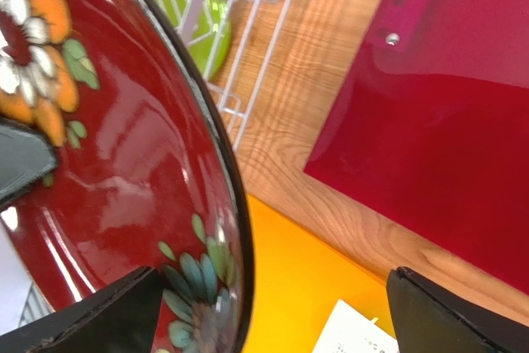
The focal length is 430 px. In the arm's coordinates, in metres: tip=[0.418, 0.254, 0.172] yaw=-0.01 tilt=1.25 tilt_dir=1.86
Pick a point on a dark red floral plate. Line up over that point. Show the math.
Dark red floral plate: pixel (74, 61)
Going straight down, the gripper lands at: (272, 274)
Error right in the image ~ -0.029 m
Error up in the image ~ 0.066 m
Image right, in the arm's axes = (cos(yaw), sin(yaw)) = (cos(-0.01), sin(-0.01)) = (1.000, -0.010)
Image up, in the arm's axes = (-sin(yaw), cos(yaw)) = (0.010, 1.000)
Move = error right * image right + error up * image up = -0.029 * (1.000, -0.010) + 0.066 * (0.010, 1.000) = (-0.028, 0.066) m
Goal = tip + move = (0.418, 0.254) + (-0.028, 0.066) = (0.390, 0.320) m
Length of the move = sqrt((-0.028)**2 + 0.066**2) = 0.072 m
Lined up before moving (within 0.02 m)? 0.072 >= 0.02, so no
